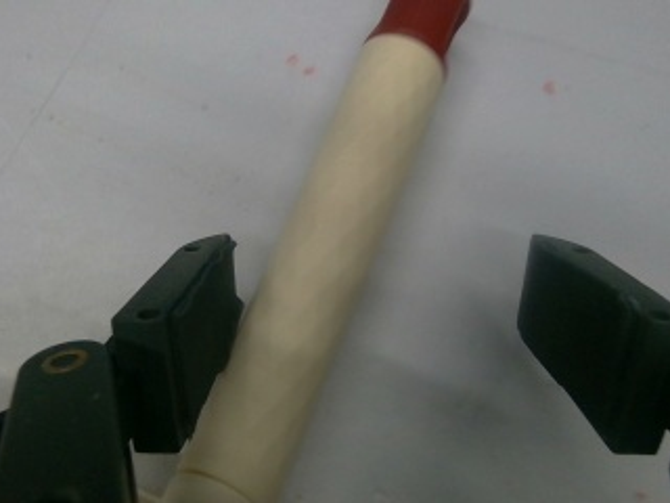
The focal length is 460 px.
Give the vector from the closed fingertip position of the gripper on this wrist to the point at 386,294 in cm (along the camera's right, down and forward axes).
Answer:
(0.2, 0.2, 0.1)

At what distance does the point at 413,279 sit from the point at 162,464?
6.8cm

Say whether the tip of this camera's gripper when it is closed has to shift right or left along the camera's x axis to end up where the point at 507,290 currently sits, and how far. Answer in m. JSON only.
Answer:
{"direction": "right", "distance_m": 0.033}

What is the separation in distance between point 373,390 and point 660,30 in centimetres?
14.4

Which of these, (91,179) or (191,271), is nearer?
(191,271)

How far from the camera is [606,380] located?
70 millimetres

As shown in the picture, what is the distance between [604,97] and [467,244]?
0.065 m

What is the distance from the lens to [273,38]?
5.40 inches

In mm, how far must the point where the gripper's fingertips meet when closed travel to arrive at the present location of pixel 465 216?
31

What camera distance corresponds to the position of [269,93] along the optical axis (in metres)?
0.131

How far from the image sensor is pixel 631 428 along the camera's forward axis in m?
0.067

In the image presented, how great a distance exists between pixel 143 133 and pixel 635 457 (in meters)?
0.147

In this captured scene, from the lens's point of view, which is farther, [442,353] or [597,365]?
[442,353]

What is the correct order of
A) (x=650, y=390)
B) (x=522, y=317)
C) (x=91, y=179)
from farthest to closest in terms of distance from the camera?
(x=91, y=179)
(x=522, y=317)
(x=650, y=390)

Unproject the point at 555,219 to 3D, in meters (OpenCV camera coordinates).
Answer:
(0.059, -0.009, 0.120)

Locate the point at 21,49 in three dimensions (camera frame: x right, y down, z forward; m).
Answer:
(-0.092, -0.059, 0.134)

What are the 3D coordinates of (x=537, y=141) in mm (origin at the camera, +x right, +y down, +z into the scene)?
(57, -31, 128)

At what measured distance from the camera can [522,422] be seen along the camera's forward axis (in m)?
0.104

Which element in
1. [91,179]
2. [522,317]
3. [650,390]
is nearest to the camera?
[650,390]

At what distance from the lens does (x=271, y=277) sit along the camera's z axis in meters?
0.091

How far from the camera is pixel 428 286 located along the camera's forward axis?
0.373 feet

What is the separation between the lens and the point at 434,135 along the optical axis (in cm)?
12.8

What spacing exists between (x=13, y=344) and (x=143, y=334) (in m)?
0.066

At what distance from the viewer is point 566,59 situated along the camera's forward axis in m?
0.137

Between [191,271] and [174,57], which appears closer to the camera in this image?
[191,271]

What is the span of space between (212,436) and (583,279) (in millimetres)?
69

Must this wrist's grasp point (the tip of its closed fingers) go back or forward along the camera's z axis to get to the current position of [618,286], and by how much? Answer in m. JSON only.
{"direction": "back", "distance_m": 0.042}
